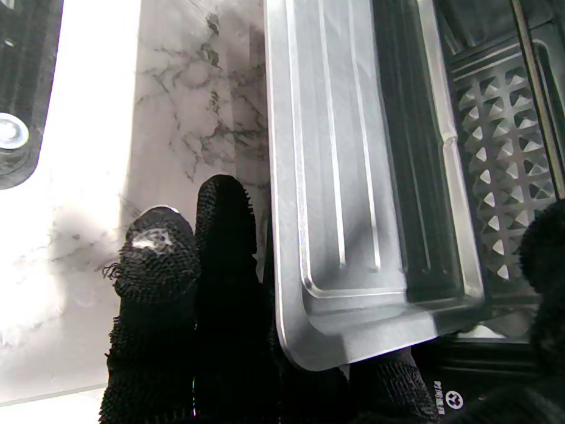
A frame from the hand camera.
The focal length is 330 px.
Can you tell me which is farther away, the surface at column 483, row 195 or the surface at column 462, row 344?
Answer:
the surface at column 483, row 195
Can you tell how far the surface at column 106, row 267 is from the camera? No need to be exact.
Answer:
6 inches
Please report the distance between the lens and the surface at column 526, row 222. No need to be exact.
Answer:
10 inches
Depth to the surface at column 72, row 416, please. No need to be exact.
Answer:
5 inches
